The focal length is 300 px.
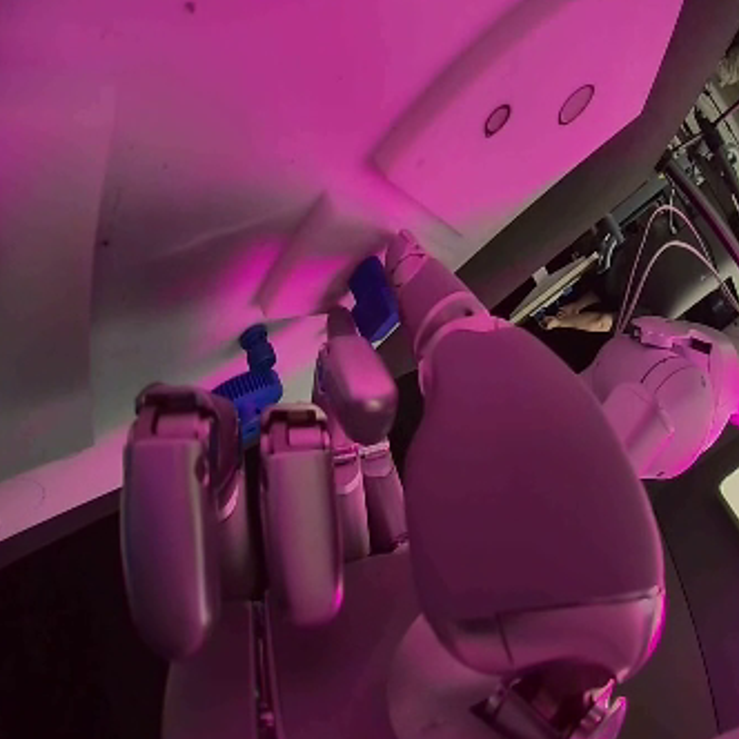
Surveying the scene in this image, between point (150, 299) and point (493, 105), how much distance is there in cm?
12.6

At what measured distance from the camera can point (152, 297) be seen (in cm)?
8.4

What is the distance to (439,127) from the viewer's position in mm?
86

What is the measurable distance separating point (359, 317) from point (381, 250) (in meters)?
0.03

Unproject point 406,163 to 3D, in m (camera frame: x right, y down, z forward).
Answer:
(0.011, -0.056, 0.093)

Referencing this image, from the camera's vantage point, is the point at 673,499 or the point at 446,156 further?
the point at 673,499

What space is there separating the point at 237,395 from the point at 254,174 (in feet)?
0.37

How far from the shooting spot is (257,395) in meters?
0.17

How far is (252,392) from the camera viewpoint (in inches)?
6.76

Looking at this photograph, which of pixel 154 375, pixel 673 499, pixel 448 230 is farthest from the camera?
pixel 673 499

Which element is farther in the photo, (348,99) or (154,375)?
(154,375)

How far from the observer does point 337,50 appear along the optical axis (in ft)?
0.19

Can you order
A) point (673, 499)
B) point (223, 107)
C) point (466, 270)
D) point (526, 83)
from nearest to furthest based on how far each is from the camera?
point (223, 107)
point (526, 83)
point (466, 270)
point (673, 499)

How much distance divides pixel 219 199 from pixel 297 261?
3.9 centimetres

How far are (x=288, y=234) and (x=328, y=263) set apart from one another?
0.02m

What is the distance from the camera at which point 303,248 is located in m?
0.11

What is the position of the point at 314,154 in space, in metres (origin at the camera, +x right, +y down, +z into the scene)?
(-0.018, -0.051, 0.082)

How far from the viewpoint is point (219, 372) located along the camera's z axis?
0.15 m

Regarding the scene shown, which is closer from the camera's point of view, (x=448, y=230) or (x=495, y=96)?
(x=495, y=96)

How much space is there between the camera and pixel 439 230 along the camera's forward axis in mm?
155

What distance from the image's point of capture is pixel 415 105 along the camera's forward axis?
0.08 metres

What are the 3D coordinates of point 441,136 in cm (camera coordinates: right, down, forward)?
(2.3, -6.4, 8.9)
